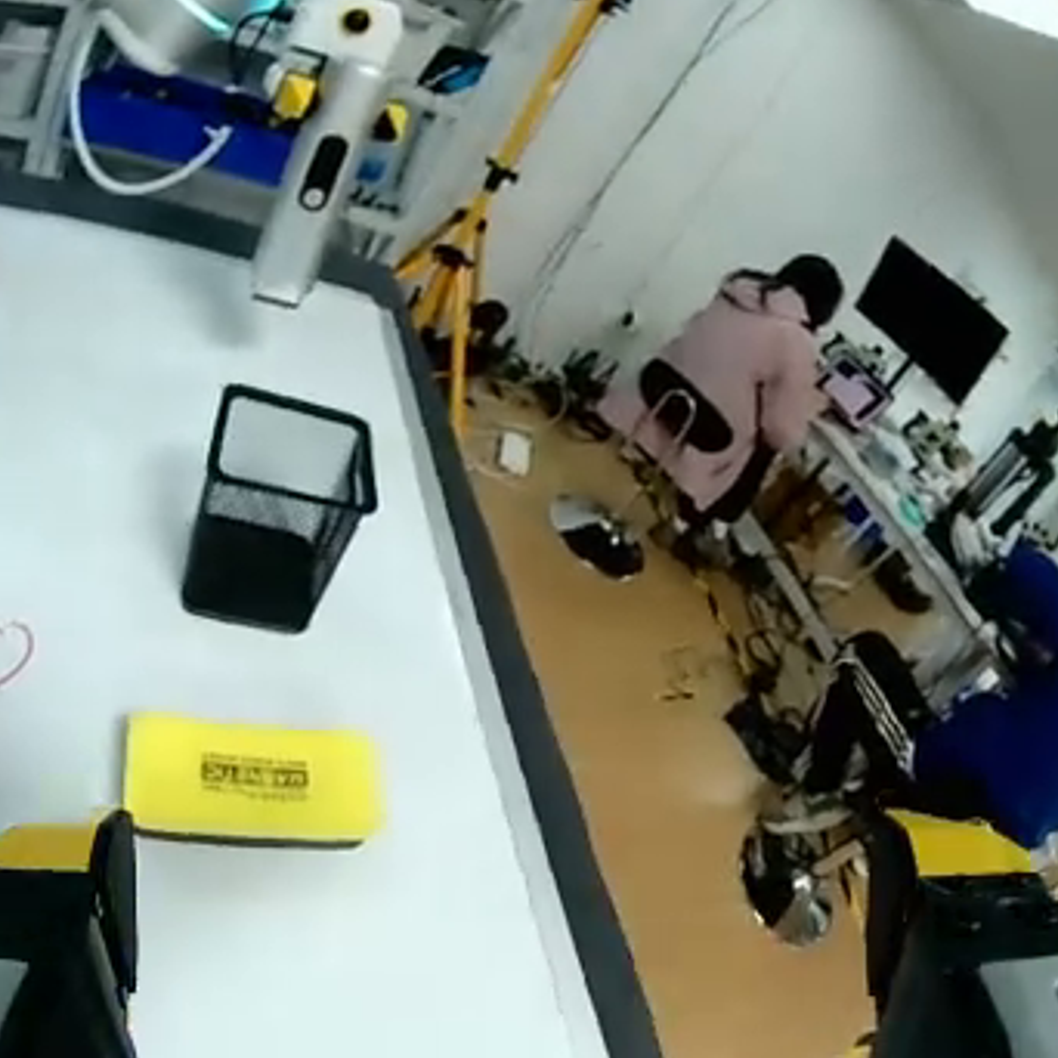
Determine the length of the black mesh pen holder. 11.9 cm.
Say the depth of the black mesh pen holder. 33.0 cm.
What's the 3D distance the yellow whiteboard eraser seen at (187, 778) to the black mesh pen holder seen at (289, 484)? 16.2 cm.
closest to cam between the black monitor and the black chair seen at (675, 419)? The black chair.
